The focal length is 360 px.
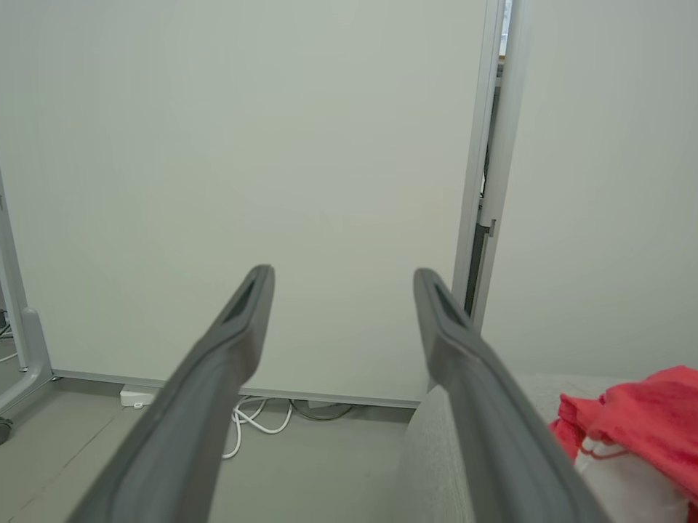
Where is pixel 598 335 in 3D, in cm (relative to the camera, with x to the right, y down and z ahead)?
(50.8, 15.1, 71.9)

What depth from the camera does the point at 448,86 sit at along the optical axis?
1.994 feet

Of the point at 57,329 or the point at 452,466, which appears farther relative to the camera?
the point at 57,329

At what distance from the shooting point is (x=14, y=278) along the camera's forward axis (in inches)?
31.28

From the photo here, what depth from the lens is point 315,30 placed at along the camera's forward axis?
59.8 centimetres

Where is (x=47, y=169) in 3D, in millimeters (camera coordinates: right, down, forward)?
(-621, -190, 708)

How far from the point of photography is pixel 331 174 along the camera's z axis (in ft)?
2.196

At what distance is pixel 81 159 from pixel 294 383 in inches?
25.55

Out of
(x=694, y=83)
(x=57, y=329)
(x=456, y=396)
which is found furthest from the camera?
(x=57, y=329)

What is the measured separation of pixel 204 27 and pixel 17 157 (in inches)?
19.13

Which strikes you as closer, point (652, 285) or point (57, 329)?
point (652, 285)

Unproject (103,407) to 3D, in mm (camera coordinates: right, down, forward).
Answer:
(-602, 358, 853)

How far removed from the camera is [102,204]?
2.368 ft

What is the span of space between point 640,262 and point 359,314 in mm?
553

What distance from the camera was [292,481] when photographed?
27.14 inches

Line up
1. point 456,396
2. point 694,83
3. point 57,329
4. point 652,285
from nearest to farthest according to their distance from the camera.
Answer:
point 456,396, point 694,83, point 652,285, point 57,329

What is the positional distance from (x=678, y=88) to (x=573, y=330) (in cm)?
46.8

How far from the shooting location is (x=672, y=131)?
1.937ft

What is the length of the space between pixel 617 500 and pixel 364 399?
2.068 feet

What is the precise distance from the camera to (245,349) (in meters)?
0.082

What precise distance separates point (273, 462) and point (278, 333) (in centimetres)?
26.2

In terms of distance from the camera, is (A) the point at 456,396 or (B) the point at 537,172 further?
(B) the point at 537,172

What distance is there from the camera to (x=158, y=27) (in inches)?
24.22
